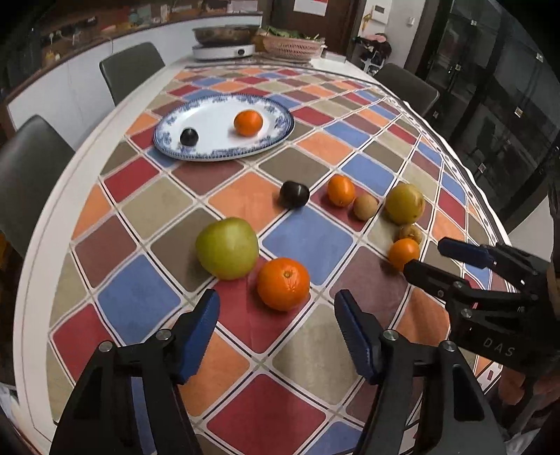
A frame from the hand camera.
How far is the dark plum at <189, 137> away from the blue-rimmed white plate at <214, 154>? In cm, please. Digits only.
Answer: 5.1
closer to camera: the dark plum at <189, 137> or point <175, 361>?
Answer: point <175, 361>
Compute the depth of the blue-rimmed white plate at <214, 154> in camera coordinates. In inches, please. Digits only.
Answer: 9.2
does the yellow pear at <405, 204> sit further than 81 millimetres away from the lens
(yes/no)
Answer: yes
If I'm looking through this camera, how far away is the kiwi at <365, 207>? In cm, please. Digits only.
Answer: 20.7
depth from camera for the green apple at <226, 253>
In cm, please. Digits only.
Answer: 14.2
